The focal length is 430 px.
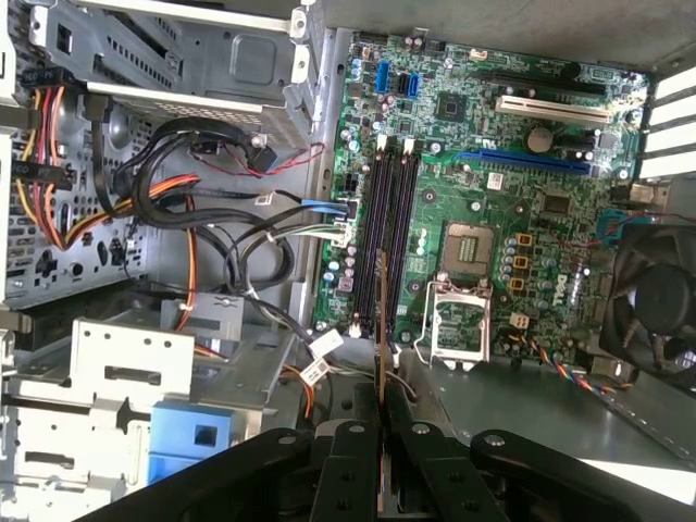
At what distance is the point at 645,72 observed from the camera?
34.0cm

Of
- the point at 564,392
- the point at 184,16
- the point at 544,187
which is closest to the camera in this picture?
the point at 184,16

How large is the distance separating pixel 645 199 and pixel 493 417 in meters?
0.21

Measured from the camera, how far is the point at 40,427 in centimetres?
21.7

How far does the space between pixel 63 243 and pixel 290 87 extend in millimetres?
147

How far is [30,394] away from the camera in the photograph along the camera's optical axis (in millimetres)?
215

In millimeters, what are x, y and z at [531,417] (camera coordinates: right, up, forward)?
(116, -97, 272)

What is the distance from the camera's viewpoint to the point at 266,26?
202 mm

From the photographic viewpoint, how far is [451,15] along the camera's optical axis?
298 mm

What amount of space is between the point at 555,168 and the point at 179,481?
35.0 cm

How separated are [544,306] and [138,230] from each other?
336 mm

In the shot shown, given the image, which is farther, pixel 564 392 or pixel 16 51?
pixel 564 392

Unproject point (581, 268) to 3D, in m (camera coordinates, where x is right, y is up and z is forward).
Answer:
(0.196, -0.002, 0.359)

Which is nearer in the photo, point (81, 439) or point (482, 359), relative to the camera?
point (81, 439)

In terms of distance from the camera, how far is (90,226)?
0.896 feet

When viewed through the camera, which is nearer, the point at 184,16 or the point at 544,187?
the point at 184,16

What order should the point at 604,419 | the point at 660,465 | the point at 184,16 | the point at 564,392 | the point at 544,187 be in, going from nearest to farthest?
the point at 184,16, the point at 660,465, the point at 604,419, the point at 564,392, the point at 544,187

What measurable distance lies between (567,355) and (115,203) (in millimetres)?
379

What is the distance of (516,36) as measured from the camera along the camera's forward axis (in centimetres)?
31.4

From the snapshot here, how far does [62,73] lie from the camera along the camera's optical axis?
8.16 inches

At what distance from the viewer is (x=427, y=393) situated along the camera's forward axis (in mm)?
309

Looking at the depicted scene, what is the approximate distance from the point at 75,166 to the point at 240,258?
0.12m

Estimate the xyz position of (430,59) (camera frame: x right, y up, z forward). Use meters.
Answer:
(0.064, 0.162, 0.335)
